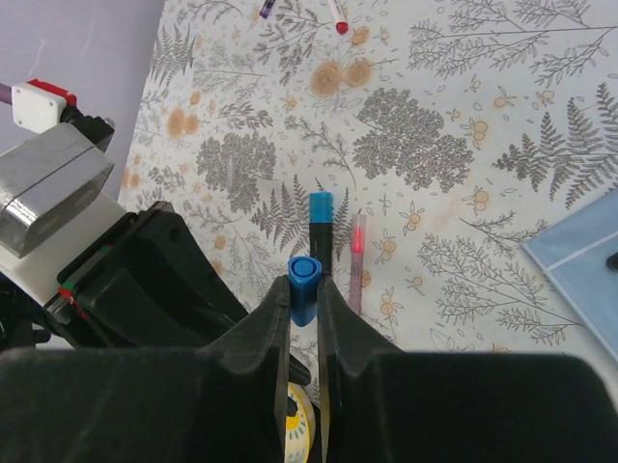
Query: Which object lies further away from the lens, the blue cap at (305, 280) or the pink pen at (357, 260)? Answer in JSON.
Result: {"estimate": "pink pen"}
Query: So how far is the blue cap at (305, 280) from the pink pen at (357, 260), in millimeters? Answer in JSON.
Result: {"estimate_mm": 249}
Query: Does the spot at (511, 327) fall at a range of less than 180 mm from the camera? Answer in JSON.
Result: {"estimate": false}
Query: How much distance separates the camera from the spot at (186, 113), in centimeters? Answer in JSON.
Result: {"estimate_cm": 57}
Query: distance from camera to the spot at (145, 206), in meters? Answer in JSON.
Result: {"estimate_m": 0.63}
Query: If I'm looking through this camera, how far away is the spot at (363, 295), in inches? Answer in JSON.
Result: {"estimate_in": 15}
